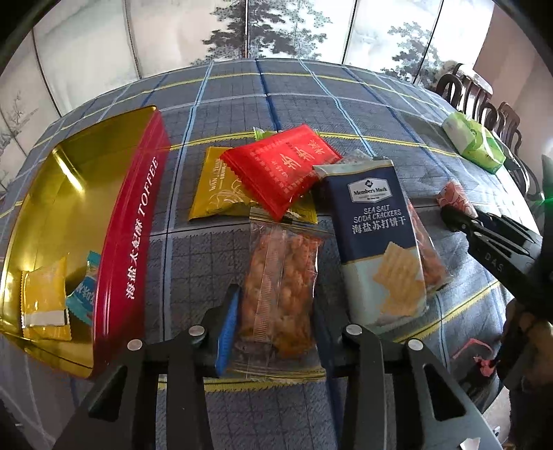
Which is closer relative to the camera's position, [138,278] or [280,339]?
[280,339]

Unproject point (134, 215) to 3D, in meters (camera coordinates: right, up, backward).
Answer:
(-0.097, 0.014, -0.122)

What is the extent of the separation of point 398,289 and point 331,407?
0.09 metres

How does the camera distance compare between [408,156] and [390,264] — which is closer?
[390,264]

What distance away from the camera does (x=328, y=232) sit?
156 millimetres

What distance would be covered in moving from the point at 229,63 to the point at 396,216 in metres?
0.47

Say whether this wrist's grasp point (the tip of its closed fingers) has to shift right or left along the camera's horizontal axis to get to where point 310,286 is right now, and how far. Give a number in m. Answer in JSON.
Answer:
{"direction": "right", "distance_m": 0.019}

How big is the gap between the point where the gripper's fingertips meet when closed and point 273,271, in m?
0.02

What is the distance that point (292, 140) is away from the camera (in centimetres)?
16.8

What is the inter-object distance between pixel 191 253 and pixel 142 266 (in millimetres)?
39

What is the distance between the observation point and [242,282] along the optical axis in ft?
0.45

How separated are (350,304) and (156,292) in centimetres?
13.0

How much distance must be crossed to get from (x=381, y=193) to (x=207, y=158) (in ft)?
0.47

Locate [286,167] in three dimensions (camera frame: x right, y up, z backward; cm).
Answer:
(0.8, 5.0, -15.2)

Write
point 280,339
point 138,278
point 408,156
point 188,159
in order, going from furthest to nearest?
1. point 408,156
2. point 188,159
3. point 138,278
4. point 280,339

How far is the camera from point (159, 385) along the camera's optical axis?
9.6 centimetres

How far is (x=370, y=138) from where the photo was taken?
22.8cm

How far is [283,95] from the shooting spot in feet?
0.88

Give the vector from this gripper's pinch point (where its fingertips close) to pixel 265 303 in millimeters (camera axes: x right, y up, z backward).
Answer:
(-5, -1, 22)

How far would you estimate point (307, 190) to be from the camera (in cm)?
15.4

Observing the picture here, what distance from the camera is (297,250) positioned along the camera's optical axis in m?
0.12

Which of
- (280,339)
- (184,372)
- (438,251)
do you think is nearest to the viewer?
(184,372)

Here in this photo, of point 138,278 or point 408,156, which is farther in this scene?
point 408,156

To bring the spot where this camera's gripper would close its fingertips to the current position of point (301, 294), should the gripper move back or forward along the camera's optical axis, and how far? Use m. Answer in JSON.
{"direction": "back", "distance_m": 0.021}

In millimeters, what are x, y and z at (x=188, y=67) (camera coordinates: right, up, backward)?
(-202, 388, -349)

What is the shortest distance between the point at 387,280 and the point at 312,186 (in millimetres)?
87

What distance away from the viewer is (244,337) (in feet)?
0.34
